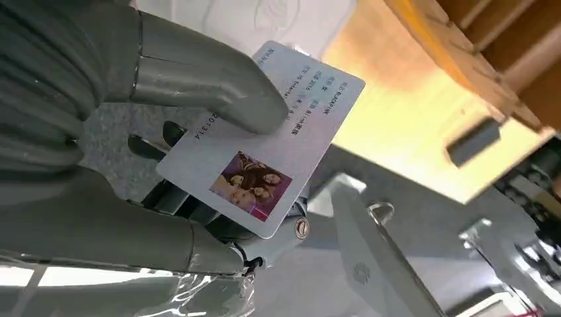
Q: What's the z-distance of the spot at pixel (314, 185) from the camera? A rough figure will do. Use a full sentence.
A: Looking through the camera, the spot at pixel (314, 185) is about 5 ft away.
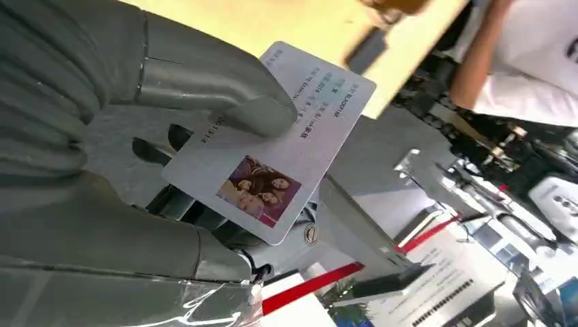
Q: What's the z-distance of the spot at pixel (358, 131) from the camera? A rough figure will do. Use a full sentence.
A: Looking through the camera, the spot at pixel (358, 131) is about 8 ft away.
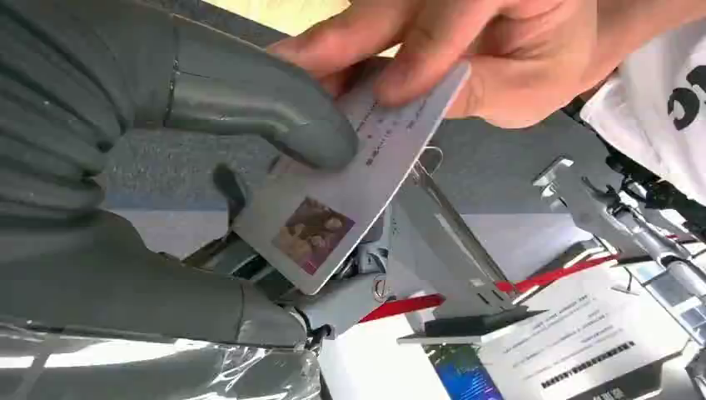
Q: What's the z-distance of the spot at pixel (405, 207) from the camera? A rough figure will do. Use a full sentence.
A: Looking through the camera, the spot at pixel (405, 207) is about 4 ft away.
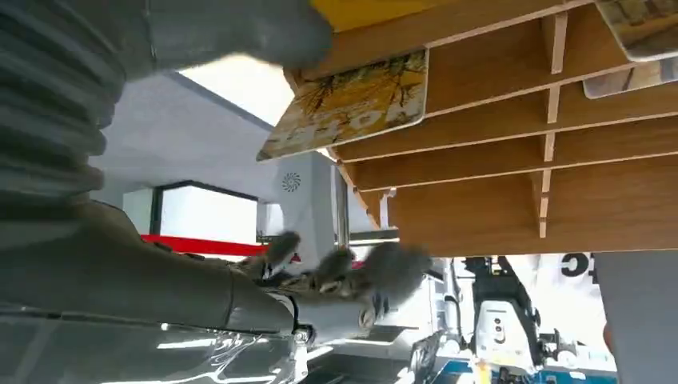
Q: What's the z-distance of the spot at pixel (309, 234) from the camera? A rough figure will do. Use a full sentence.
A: Looking through the camera, the spot at pixel (309, 234) is about 5 ft away.
